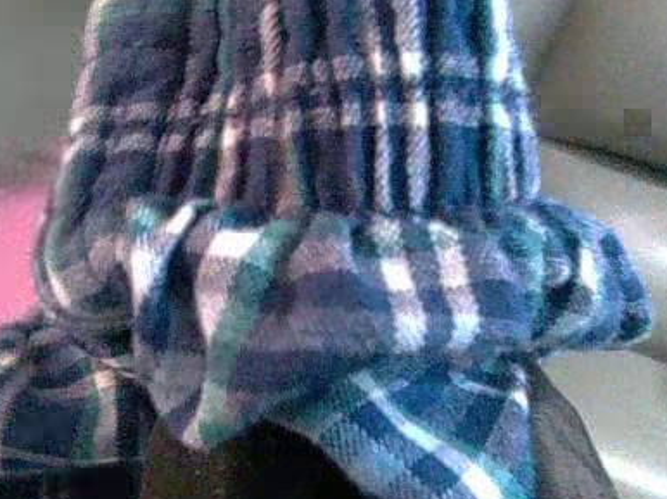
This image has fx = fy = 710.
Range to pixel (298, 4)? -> 0.070 m
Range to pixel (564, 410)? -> 0.083 m
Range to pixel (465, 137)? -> 0.069 m
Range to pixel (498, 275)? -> 0.062 m
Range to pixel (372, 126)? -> 0.067 m
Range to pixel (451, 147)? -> 0.068 m
